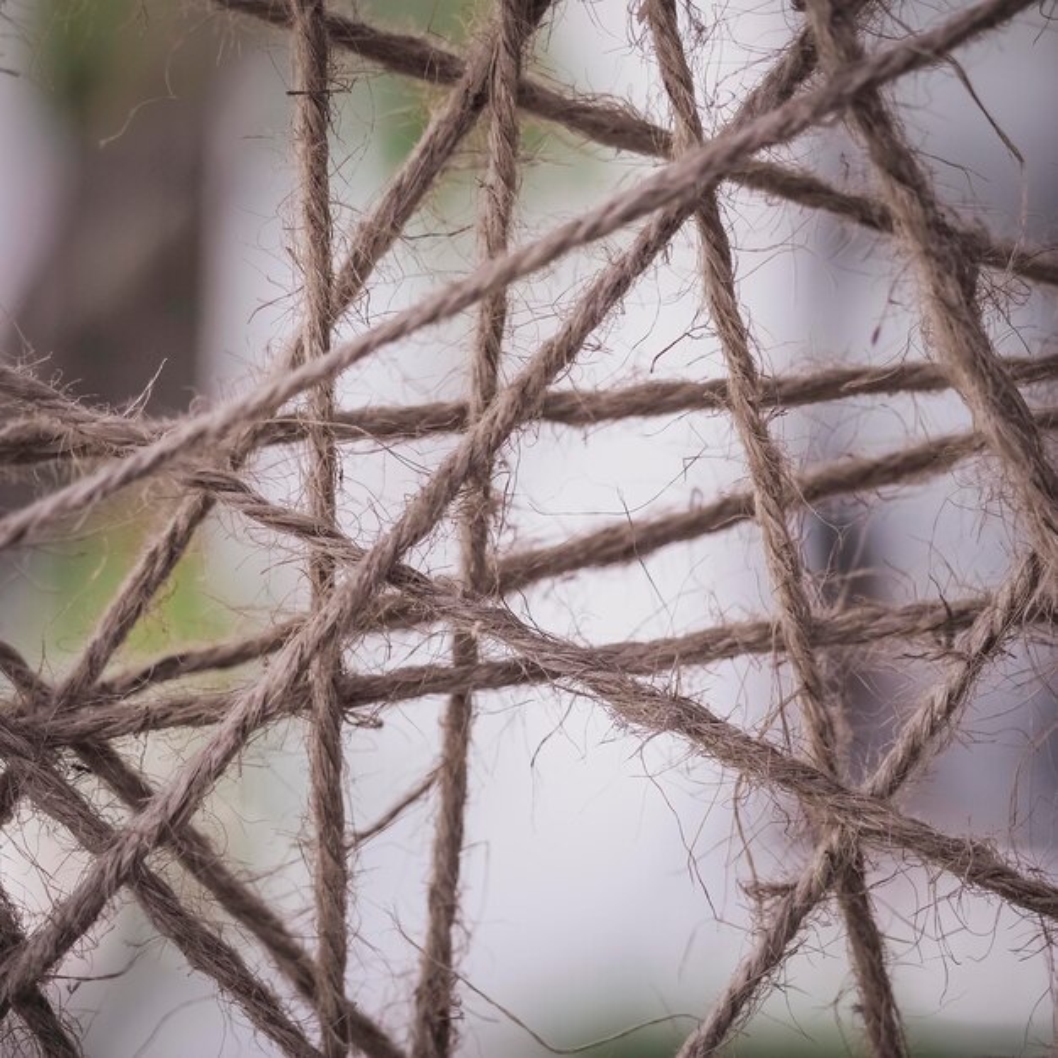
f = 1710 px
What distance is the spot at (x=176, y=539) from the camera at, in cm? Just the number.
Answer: 26.3
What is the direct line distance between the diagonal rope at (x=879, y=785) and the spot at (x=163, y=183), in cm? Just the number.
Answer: 18.1
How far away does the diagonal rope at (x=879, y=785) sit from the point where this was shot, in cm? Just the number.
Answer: 24.1
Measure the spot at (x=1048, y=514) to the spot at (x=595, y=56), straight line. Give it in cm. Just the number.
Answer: 14.6
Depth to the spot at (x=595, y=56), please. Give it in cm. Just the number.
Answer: 33.1
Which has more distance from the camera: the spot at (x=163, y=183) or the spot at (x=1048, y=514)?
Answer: spot at (x=163, y=183)
